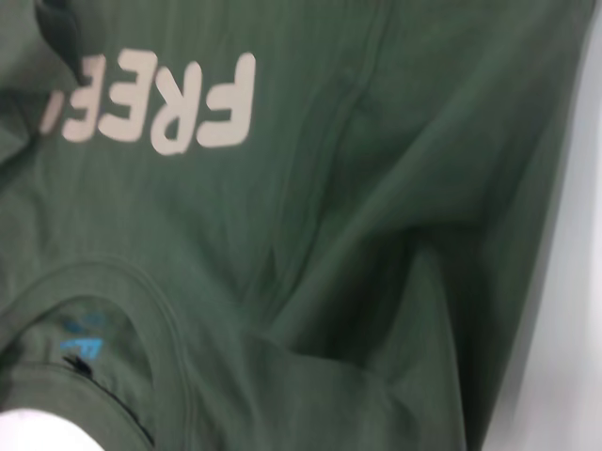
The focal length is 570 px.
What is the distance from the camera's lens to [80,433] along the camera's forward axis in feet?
1.050

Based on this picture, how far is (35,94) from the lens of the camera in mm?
374

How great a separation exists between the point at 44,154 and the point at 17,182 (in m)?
0.028

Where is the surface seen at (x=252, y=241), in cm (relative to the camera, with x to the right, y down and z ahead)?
(-2.7, 0.6, 28.0)

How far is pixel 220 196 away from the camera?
29.4 cm

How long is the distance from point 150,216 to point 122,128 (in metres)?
0.061

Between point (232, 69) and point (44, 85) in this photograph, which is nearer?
point (232, 69)

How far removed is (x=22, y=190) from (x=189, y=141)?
0.462ft

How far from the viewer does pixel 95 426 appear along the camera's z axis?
1.029 feet

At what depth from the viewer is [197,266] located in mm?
291

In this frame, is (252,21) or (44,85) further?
(44,85)

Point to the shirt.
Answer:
[330,236]

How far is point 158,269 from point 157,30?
0.137 m

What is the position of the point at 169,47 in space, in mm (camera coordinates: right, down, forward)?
(-77, -102, 323)

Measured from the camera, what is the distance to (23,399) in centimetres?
34.8

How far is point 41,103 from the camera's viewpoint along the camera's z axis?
0.375 m

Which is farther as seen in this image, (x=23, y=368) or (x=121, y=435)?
(x=23, y=368)

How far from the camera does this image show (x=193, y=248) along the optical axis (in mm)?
296
